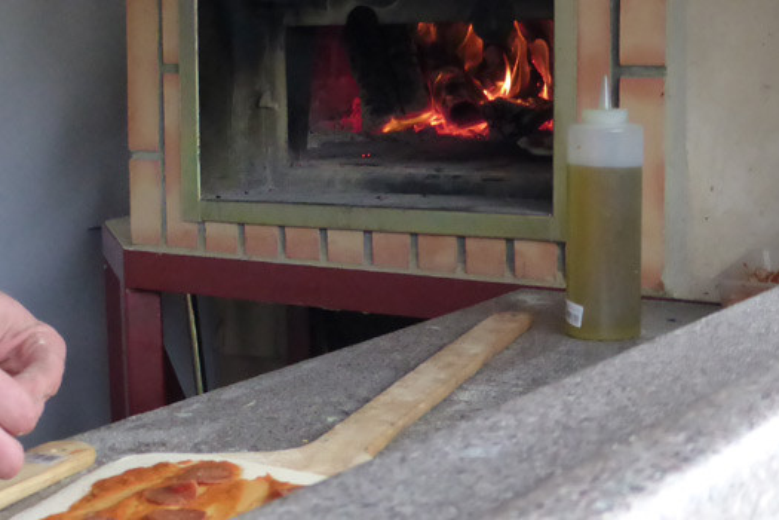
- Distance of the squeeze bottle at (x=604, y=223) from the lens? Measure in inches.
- The camera is separated from the squeeze bottle at (x=604, y=223) by 78 in.
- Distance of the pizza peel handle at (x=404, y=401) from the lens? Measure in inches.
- The camera is separated from the pizza peel handle at (x=404, y=401) by 69 in.
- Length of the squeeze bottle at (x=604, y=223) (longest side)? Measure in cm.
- Based on the photo, the length of the squeeze bottle at (x=604, y=223) is estimated at 26 cm.
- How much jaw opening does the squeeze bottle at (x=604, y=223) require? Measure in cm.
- The width of the squeeze bottle at (x=604, y=223) is 7 cm.
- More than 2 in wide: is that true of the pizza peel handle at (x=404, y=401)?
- No.
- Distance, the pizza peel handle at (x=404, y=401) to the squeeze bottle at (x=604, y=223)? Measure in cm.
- The segment joining the pizza peel handle at (x=404, y=401) and the squeeze bottle at (x=604, y=223) has a length of 35 cm.
